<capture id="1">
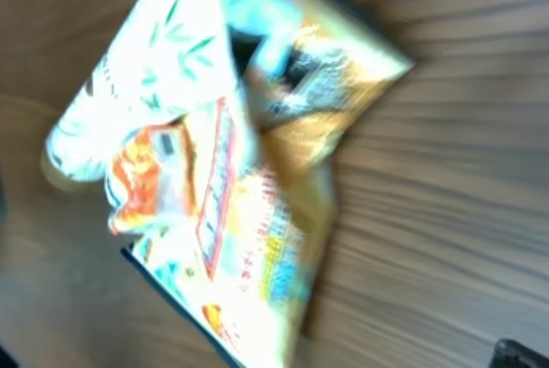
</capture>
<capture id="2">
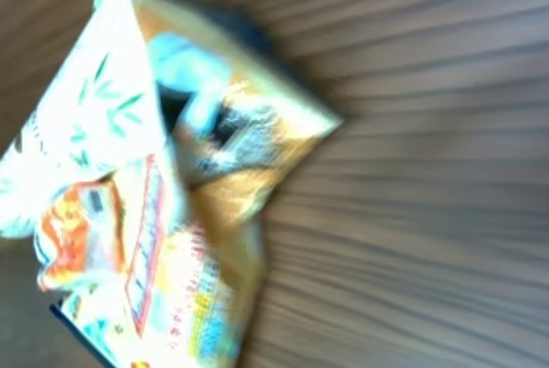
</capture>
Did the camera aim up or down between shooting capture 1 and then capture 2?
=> Up
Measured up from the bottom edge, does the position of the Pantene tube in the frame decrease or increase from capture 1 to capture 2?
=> Decrease
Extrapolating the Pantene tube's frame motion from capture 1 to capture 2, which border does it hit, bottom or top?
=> Bottom
